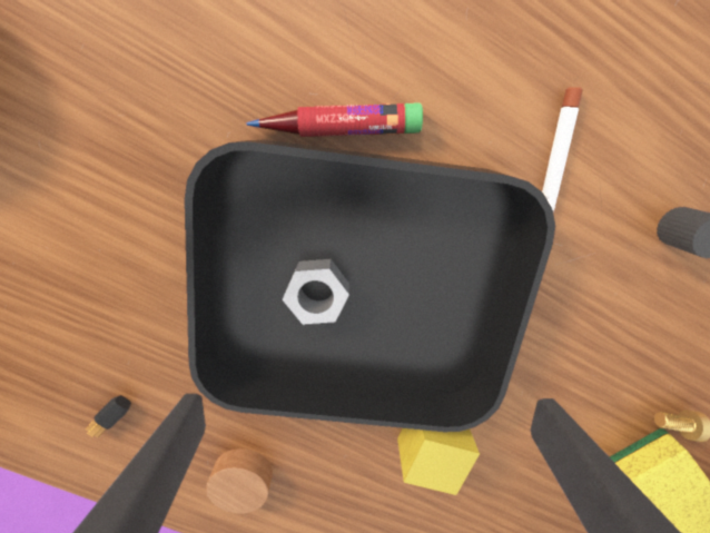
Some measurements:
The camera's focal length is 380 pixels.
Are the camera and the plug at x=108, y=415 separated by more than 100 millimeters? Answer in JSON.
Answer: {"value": true}
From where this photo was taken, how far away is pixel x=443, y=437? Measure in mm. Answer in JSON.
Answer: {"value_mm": 280}
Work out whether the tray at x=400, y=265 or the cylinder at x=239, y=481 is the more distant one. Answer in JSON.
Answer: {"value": "cylinder"}
